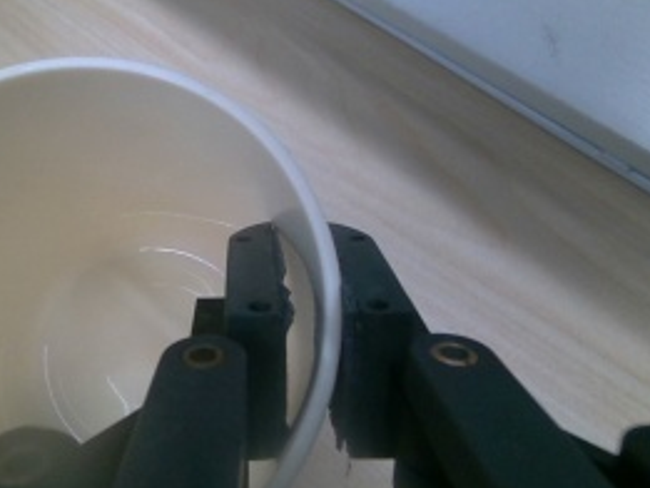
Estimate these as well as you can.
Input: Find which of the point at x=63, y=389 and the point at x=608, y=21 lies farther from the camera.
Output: the point at x=608, y=21
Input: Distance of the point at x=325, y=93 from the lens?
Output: 8.1 inches
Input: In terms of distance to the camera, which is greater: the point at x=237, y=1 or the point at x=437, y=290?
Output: the point at x=237, y=1
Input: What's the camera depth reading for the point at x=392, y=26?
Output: 8.4 inches
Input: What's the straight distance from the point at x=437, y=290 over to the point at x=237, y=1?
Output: 5.7 inches
